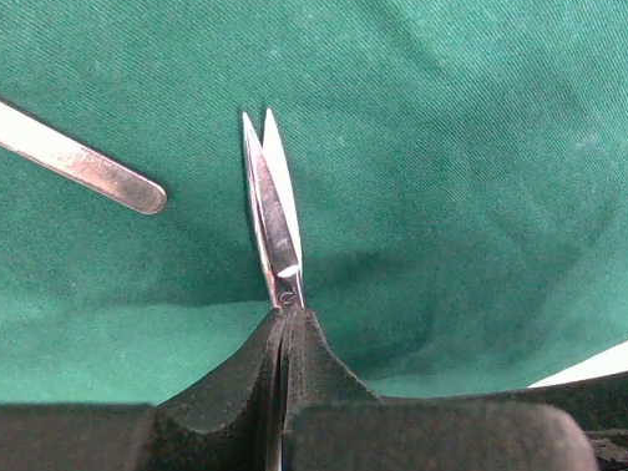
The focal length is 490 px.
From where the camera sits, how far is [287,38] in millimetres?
105

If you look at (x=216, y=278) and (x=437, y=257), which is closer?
(x=216, y=278)

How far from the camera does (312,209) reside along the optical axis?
0.443 feet

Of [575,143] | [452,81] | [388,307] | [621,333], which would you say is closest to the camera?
[452,81]

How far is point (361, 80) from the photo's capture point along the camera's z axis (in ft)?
0.381

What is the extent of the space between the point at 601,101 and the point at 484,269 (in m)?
0.064

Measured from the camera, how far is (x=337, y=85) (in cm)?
11.5

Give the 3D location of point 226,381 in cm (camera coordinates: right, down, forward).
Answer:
(-1.6, 2.6, 8.7)

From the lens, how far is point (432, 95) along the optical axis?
12.3cm

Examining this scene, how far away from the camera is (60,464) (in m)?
0.030

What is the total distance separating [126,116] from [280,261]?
0.055 meters

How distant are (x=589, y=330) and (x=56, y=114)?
0.228m

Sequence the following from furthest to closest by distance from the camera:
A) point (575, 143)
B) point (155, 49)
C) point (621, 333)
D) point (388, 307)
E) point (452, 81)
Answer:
point (621, 333) → point (388, 307) → point (575, 143) → point (452, 81) → point (155, 49)

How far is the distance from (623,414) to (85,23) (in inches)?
6.19

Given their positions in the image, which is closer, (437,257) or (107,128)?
(107,128)

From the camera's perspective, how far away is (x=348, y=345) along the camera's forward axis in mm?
179

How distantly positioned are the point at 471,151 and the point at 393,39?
0.043m

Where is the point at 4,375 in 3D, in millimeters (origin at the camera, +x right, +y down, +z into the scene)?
(-92, 42, 142)

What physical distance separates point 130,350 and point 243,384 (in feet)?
0.261

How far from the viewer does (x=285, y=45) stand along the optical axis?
0.106 meters

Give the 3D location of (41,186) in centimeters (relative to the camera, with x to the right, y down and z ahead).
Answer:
(-6.2, -1.1, 11.0)

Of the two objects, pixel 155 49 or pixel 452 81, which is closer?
pixel 155 49

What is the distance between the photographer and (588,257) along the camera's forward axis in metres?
0.186
